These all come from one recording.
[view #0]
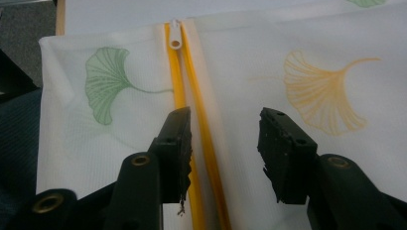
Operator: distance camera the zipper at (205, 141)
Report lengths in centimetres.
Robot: 12.5cm
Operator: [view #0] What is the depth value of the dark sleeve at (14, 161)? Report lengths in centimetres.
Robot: 19.6cm
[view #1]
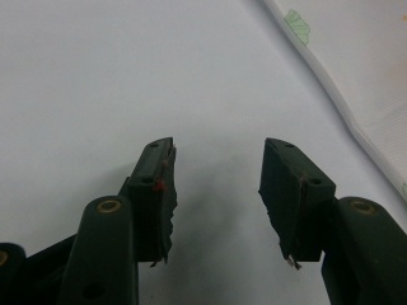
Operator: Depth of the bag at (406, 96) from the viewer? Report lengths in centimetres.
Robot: 16.4cm
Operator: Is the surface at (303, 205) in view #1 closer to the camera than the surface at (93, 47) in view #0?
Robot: Yep
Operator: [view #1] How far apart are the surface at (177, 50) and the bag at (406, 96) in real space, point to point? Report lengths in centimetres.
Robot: 13.7cm
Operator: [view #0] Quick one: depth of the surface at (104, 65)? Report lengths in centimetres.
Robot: 15.3cm
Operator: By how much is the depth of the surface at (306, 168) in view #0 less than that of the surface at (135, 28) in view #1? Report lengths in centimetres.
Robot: 10.0cm
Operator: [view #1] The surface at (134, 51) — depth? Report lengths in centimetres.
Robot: 16.4cm
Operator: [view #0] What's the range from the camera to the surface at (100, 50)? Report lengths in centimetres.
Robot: 15.7cm
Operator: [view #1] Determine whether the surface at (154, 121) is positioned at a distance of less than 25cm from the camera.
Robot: Yep
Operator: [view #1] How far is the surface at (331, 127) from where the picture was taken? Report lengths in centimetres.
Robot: 15.5cm
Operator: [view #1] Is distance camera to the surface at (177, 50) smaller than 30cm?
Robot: Yep
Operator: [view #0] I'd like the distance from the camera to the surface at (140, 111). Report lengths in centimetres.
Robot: 14.1cm
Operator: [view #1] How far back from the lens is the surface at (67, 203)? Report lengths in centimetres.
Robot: 12.3cm
